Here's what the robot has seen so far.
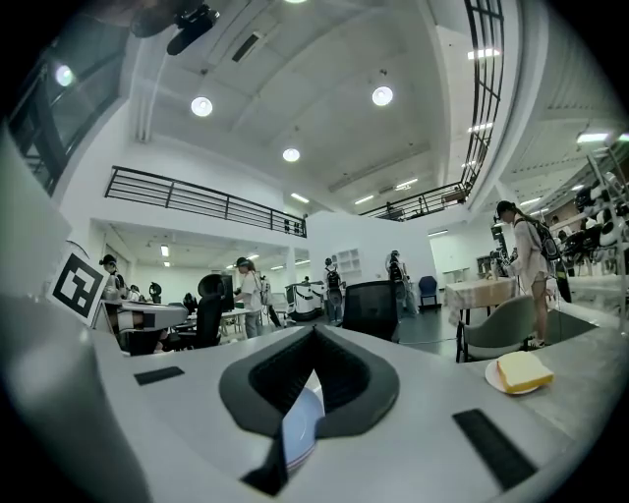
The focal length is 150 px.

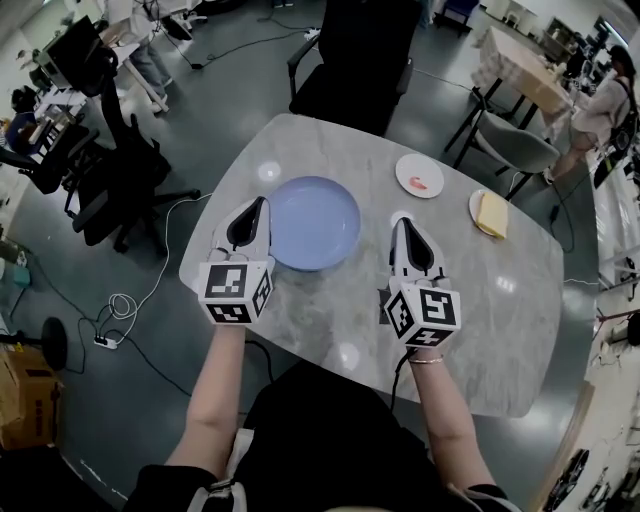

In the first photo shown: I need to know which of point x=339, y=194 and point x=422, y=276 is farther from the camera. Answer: point x=339, y=194
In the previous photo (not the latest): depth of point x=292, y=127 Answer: 12.6 ft
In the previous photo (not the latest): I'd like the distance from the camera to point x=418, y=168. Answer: 18.8 ft
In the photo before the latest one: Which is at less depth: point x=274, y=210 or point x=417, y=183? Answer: point x=274, y=210
